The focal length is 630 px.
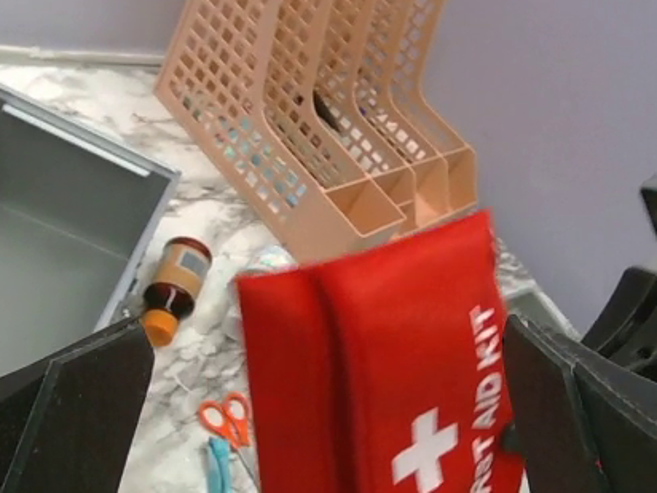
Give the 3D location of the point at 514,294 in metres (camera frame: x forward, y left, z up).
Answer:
(0.785, -0.236, -0.061)

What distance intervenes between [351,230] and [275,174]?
4.37 inches

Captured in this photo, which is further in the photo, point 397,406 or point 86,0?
point 86,0

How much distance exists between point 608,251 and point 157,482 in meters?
0.664

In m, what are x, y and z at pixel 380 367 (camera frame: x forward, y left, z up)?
(0.232, -0.019, -0.045)

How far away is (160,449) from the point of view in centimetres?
47.1

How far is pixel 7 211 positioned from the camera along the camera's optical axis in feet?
1.763

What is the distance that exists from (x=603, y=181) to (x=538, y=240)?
0.130 m

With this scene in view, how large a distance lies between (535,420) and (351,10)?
2.289 feet

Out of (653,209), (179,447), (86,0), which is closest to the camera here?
(653,209)

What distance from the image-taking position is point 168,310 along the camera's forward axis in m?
0.515

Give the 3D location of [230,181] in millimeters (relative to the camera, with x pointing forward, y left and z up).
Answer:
(707, 109, 73)

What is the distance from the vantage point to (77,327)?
500 mm

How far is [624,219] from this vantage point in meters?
0.822

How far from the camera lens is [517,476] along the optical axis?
0.991 feet

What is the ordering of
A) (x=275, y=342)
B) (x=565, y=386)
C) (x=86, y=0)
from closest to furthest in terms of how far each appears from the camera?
1. (x=565, y=386)
2. (x=275, y=342)
3. (x=86, y=0)

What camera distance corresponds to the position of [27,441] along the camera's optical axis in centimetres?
9.4

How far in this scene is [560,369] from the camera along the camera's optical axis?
10.9cm

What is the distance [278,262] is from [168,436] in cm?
18.8

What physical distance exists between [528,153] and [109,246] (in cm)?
60.6

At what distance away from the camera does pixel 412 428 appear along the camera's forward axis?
0.824 ft

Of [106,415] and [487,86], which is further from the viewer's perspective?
[487,86]

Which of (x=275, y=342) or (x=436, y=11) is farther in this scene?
(x=436, y=11)
